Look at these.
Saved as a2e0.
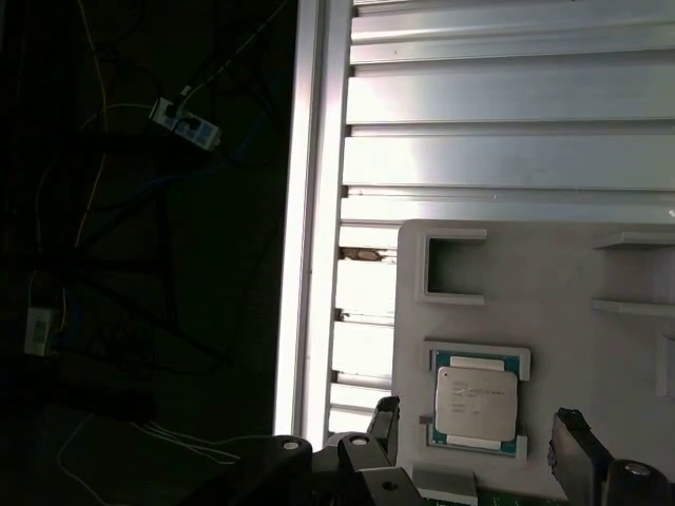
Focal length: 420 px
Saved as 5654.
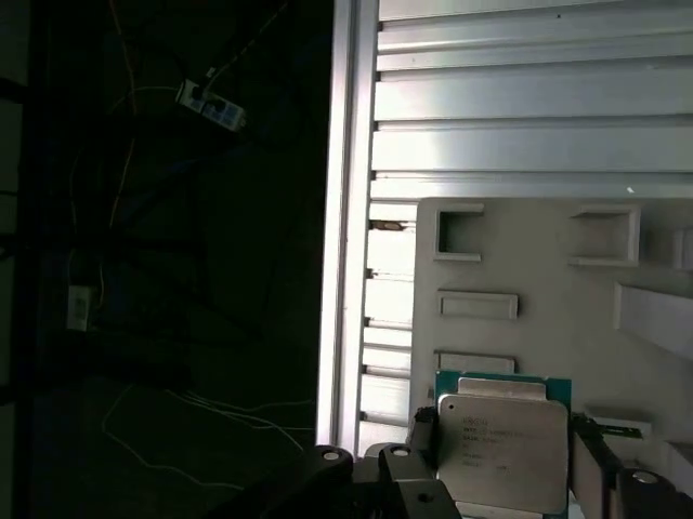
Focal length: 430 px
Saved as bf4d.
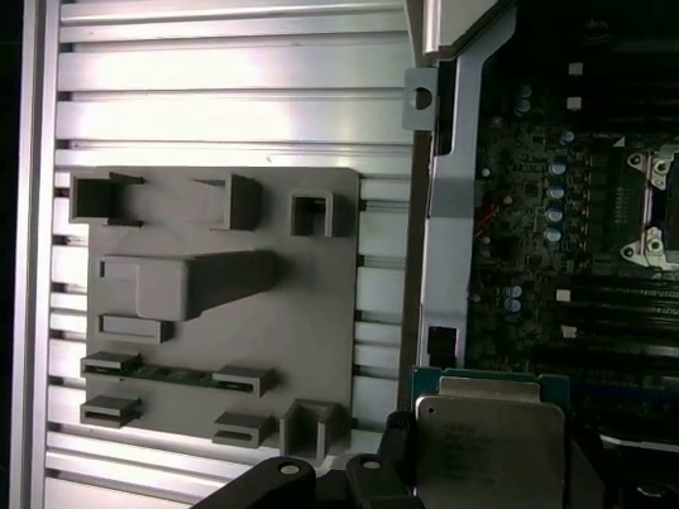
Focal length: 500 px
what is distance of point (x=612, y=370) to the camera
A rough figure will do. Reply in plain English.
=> The depth is 12 inches.
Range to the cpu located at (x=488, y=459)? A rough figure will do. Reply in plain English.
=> It's roughly 5 inches from the lens.
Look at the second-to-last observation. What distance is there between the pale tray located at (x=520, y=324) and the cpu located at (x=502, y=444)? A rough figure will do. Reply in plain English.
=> That's roughly 7 inches.
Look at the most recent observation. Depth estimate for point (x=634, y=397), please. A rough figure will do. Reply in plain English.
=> 12 inches, roughly.
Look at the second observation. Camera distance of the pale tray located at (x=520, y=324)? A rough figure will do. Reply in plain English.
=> It's about 12 inches away.
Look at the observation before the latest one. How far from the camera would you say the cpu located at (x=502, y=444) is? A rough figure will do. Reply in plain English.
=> Estimated at 6 inches.
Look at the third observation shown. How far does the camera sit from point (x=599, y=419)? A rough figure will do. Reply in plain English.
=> The depth is 11 inches.
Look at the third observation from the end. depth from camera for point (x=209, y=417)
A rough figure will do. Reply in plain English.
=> Roughly 45 inches from the viewpoint.
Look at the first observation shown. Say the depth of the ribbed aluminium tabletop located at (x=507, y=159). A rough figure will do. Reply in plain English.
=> That's 10 inches.
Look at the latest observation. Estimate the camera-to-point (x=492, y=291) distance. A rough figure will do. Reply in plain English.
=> About 13 inches from the camera.
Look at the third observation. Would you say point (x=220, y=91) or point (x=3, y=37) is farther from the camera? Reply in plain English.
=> Point (x=3, y=37) is the farther one.
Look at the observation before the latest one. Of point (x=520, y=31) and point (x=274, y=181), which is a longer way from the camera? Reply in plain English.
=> Point (x=274, y=181).
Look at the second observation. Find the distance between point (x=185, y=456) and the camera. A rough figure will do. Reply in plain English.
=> Maybe 52 inches.
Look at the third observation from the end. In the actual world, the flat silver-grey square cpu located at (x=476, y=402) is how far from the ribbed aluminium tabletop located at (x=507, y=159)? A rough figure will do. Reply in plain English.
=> Roughly 6 inches in a straight line.
